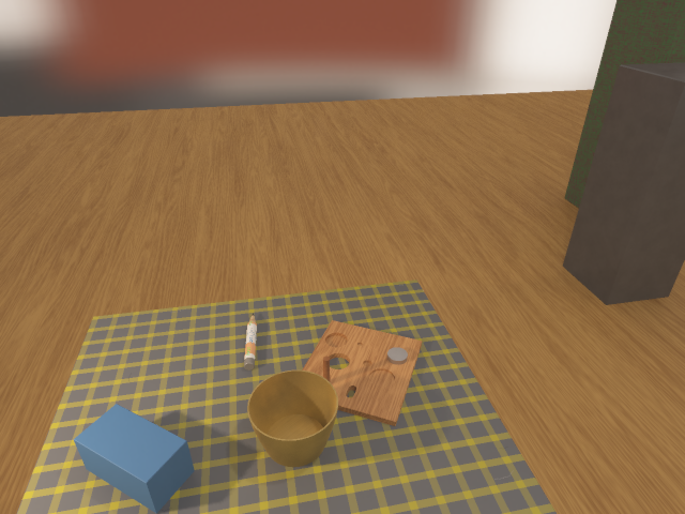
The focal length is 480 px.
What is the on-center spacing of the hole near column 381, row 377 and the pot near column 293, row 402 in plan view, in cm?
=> 14.6
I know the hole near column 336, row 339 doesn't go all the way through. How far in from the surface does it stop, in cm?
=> 0.6
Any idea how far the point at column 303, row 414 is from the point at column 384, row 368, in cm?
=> 13.3
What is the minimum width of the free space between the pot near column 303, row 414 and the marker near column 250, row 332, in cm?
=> 9.3
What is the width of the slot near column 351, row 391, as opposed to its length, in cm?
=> 1.1
